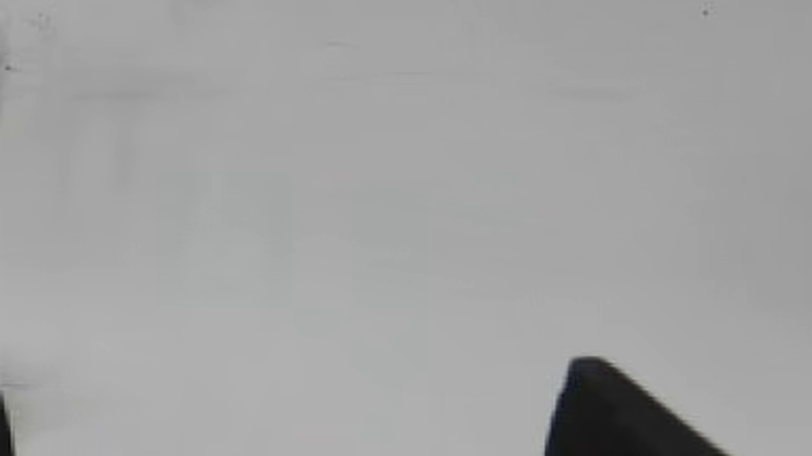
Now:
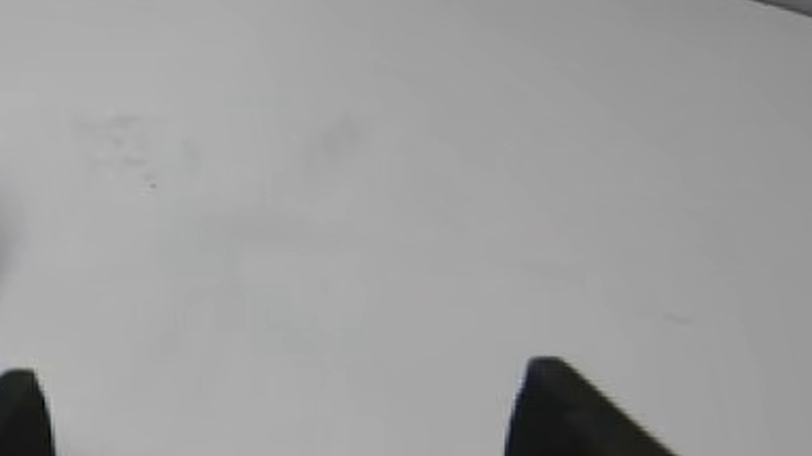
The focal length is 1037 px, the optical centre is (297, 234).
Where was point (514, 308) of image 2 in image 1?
[436, 111]
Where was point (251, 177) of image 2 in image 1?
[124, 27]
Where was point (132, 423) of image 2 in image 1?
[47, 308]
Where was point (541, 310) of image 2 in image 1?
[466, 108]
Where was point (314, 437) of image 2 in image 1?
[253, 283]
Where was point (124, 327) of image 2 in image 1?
[15, 210]
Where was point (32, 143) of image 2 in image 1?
out of view
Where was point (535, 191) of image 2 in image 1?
out of view
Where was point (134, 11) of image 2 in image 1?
out of view
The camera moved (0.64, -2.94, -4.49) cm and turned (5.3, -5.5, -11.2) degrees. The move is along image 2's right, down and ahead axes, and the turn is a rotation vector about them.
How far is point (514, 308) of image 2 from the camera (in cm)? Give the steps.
In image 1: (436, 111)
Lens distortion: small
Corrected for the turn = (436, 111) rotated by (-5.3, 5.5, 11.2) degrees = (550, 245)
Shift in y = 245 - 308 = -63 px
Pixels from centre = 245 - 234 = 11 px
Depth = (focal length × move down - pixels from centre × move ahead) / shift = (1037 × (-2.94) - 11 × (-4.49)) / (-63) = (-3048.78 - (-49.39)) / (-63) = -2999.39 / (-63) = 47.6 cm
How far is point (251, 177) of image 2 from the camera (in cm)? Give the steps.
In image 1: (124, 27)
Lens distortion: small
Corrected for the turn = (124, 27) rotated by (-5.3, 5.5, 11.2) degrees = (259, 107)
Shift in y = 107 - 177 = -70 px
Pixels from centre = 107 - 234 = -127 px
Depth = (focal length × move down - pixels from centre × move ahead) / shift = (1037 × (-2.94) - (-127) × (-4.49)) / (-70) = (-3048.78 - 570.23) / (-70) = -3619.01 / (-70) = 51.7 cm
